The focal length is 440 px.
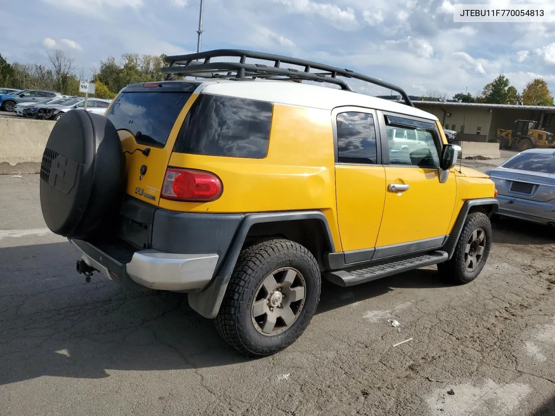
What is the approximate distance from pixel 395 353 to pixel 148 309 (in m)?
2.11

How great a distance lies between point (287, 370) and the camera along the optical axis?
312 centimetres

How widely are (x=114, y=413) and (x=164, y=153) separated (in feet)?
5.17

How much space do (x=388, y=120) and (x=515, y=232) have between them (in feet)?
18.1

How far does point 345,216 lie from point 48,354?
93.9 inches

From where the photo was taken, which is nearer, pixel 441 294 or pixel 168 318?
pixel 168 318

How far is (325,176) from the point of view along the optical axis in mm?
3350

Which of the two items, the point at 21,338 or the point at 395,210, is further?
the point at 395,210

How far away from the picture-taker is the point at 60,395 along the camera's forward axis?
2.65 m

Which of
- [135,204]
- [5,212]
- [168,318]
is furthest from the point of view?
[5,212]

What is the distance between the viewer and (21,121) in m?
9.18

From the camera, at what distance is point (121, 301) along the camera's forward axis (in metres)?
3.95

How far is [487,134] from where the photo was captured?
4312 cm

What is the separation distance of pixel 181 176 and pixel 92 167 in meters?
0.64

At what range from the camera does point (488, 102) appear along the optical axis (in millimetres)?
78125

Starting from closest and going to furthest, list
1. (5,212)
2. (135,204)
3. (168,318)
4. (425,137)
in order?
(135,204) < (168,318) < (425,137) < (5,212)

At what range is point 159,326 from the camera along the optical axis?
3.60m

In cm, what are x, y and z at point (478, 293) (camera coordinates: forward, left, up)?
(495, -226, -95)

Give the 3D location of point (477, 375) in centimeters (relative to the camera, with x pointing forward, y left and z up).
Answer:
(324, -147, -123)

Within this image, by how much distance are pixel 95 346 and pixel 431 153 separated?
11.6ft

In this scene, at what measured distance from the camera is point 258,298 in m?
3.16

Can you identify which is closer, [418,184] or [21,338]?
[21,338]

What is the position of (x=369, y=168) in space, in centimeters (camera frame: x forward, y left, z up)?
(372, -78, 33)
